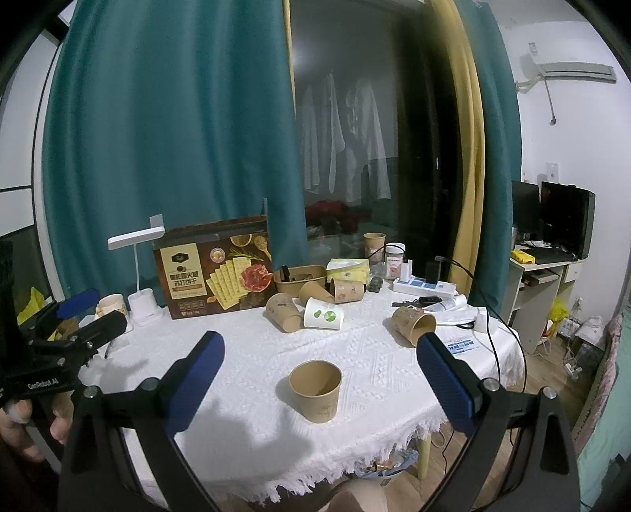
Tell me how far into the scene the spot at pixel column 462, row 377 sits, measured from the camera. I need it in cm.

7.2 cm

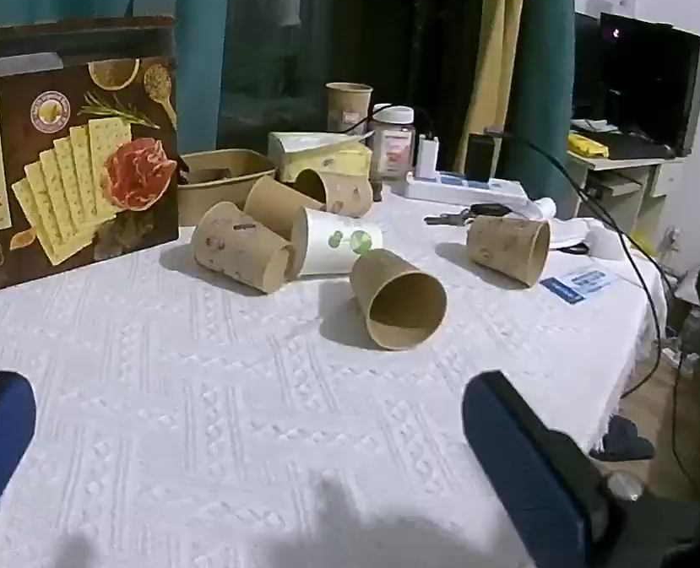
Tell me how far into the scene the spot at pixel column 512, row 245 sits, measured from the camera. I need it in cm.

55.3 cm

